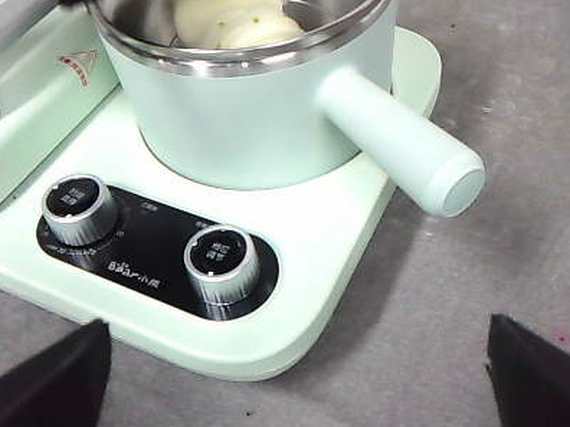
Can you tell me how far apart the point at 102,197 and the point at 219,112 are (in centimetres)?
7.5

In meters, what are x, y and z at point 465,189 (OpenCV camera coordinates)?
(0.074, -0.010, 0.263)

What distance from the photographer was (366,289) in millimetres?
367

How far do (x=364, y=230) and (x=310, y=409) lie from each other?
93mm

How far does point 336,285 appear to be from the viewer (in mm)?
310

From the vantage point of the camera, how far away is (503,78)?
466mm

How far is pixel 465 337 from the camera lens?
1.127ft

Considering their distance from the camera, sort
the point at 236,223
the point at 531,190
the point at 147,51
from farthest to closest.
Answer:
the point at 531,190, the point at 236,223, the point at 147,51

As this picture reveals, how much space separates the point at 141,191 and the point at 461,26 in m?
0.30

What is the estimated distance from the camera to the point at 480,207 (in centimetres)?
39.5

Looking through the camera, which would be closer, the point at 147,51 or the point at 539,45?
the point at 147,51

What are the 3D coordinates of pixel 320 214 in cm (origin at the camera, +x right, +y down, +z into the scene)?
(1.8, 0.1, 33.3)

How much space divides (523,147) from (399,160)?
0.19m

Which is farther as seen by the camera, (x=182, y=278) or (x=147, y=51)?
(x=182, y=278)

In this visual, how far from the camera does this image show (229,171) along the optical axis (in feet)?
1.11

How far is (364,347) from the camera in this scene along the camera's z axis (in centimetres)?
34.6

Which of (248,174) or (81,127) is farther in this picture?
(81,127)

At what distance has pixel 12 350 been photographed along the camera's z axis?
0.36 meters

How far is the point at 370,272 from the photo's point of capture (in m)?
0.37

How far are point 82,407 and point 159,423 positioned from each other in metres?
0.23

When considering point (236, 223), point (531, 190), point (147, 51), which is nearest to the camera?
point (147, 51)

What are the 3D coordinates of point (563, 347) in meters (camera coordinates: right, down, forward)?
(0.142, 0.068, 0.334)

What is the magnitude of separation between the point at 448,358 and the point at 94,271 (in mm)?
184
